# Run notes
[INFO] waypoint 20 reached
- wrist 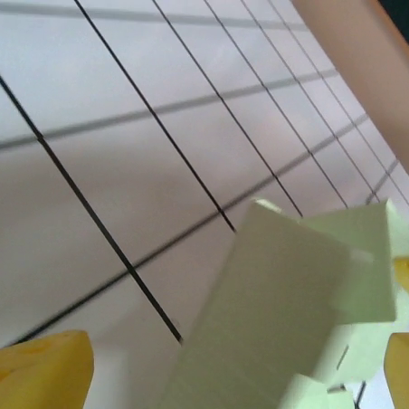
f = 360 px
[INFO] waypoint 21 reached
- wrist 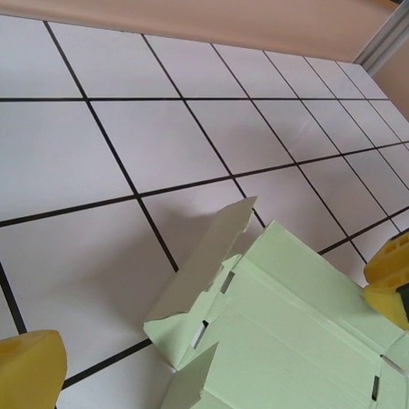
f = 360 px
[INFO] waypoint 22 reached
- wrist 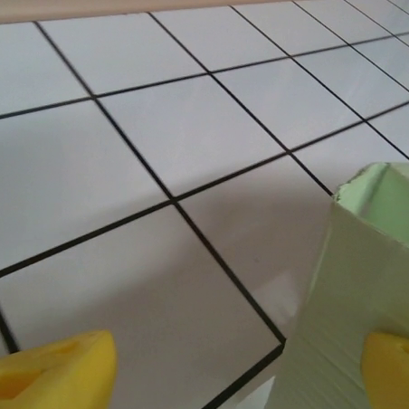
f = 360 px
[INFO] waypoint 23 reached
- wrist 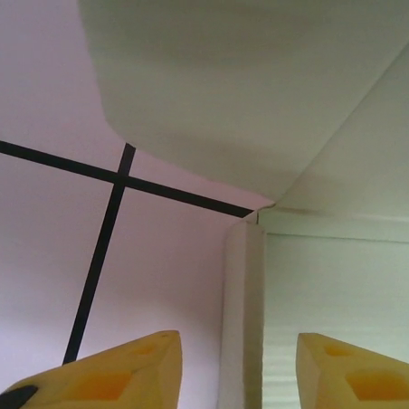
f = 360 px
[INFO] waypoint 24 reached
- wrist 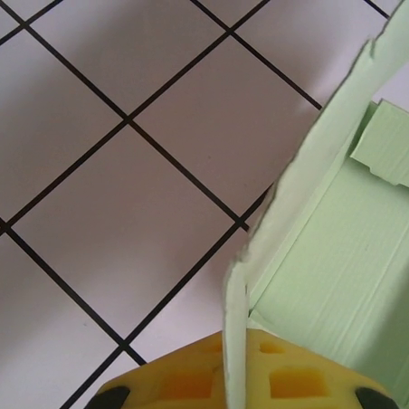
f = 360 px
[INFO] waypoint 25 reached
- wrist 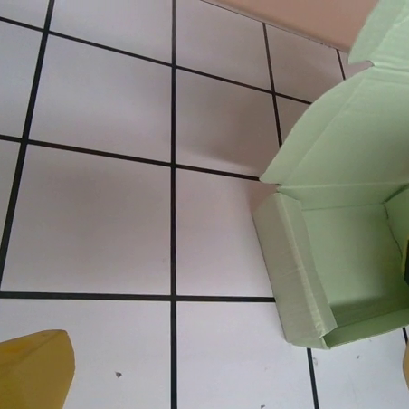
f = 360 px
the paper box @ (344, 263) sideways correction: 9.1 centimeters right
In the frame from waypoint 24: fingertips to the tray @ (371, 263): 16.2 centimeters
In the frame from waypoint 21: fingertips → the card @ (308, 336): 20.2 centimeters
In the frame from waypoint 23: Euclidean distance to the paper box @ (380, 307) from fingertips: 7.3 centimeters
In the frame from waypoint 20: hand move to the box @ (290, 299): 1.5 centimeters right / 0.5 centimeters up / 1.4 centimeters forward
